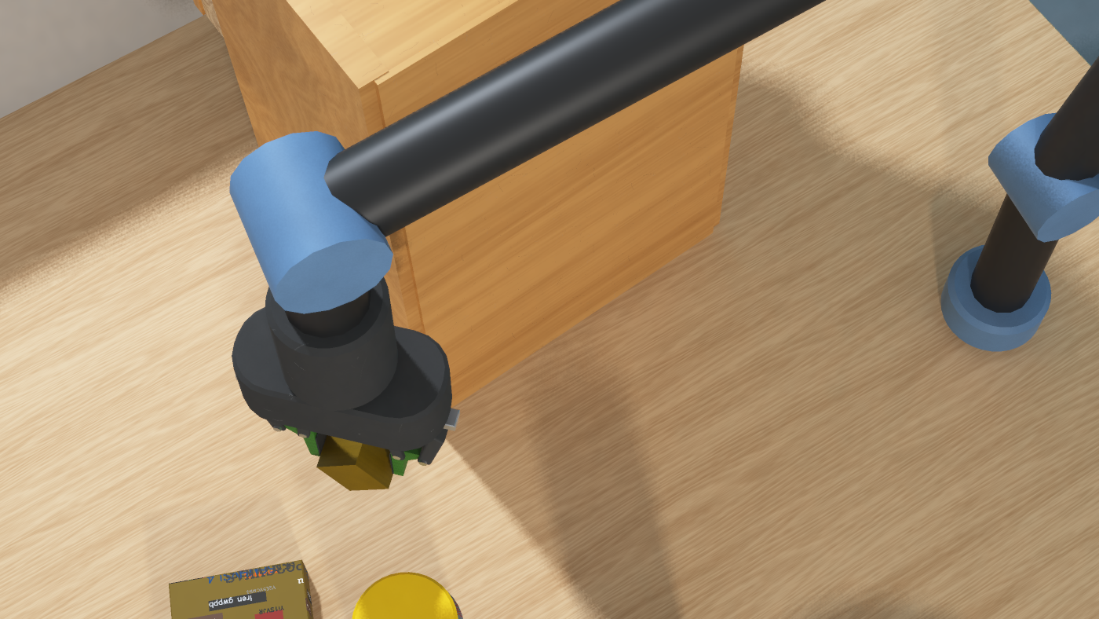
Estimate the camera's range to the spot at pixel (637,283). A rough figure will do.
126cm.
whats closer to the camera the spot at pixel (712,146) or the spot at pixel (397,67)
The spot at pixel (397,67).
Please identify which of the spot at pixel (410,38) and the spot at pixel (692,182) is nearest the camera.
The spot at pixel (410,38).
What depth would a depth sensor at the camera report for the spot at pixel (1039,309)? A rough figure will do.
121cm.
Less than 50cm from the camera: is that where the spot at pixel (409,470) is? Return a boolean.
False
